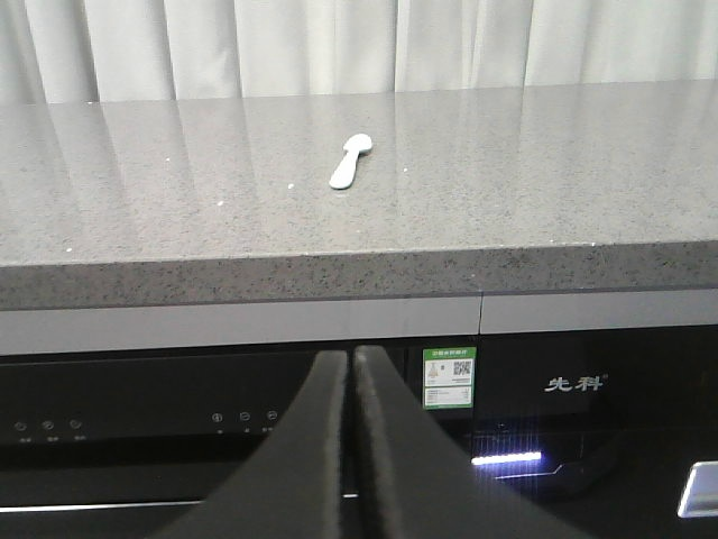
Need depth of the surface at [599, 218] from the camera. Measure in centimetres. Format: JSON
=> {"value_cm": 45.4}
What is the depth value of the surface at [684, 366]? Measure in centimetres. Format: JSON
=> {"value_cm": 48.1}
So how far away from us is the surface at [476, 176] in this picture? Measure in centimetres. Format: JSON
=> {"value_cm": 56.2}
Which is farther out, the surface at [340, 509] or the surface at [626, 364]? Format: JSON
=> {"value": "surface at [626, 364]"}
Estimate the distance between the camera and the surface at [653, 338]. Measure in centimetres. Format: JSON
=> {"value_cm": 46.7}
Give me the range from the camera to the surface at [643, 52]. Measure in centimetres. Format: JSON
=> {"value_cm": 97.2}
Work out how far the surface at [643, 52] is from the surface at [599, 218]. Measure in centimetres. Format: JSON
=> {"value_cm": 68.0}
